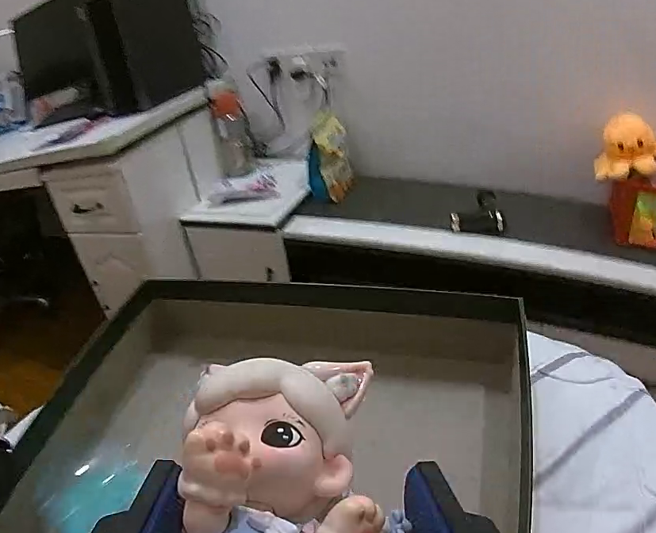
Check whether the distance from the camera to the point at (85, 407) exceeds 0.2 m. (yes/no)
Yes.
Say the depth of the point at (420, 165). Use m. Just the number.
1.35
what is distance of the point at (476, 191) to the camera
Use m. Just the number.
1.27
